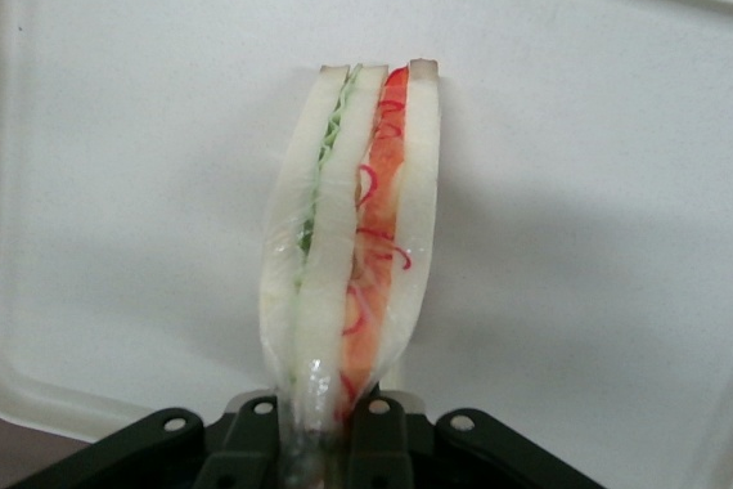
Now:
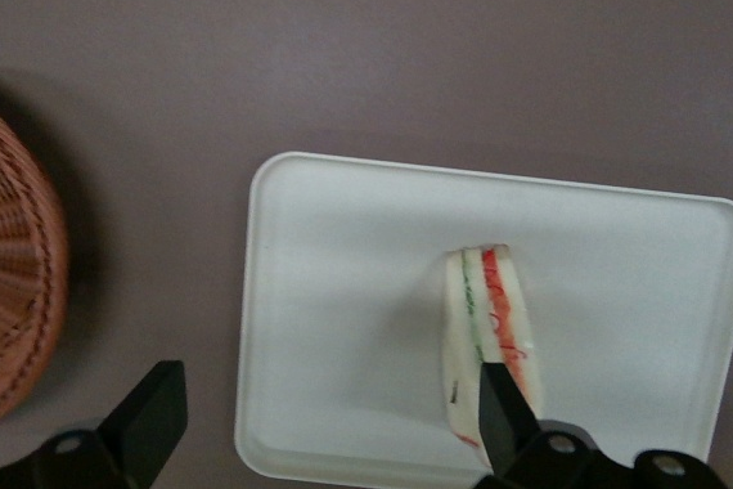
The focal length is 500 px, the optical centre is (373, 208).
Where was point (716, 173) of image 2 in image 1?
out of view
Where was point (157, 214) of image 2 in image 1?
out of view
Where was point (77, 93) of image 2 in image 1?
out of view
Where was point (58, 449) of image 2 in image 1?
on the gripper
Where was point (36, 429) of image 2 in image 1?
out of view
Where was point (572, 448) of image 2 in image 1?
on the gripper
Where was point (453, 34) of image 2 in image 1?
out of view
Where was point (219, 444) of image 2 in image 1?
out of view
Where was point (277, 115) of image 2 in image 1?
out of view
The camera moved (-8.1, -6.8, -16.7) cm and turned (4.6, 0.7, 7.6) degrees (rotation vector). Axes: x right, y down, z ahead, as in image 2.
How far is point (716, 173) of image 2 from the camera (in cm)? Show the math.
Same point in image 1: out of view, so can't triangulate
Depth by eye ≈ 36.9 cm
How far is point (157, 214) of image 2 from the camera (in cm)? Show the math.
Same point in image 1: out of view, so can't triangulate
Depth by eye ≈ 38.4 cm
